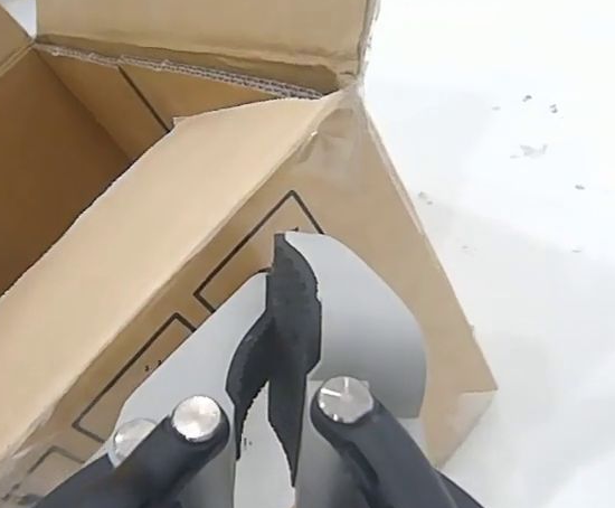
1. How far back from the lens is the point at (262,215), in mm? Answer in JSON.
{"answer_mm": 127}
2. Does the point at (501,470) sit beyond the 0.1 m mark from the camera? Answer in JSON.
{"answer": true}
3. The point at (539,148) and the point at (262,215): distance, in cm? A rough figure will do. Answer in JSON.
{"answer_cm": 24}
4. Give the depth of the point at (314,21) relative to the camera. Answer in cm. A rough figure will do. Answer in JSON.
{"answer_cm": 15}
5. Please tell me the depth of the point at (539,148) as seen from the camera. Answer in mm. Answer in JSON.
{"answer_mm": 312}
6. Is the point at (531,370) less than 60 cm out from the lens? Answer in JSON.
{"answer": true}
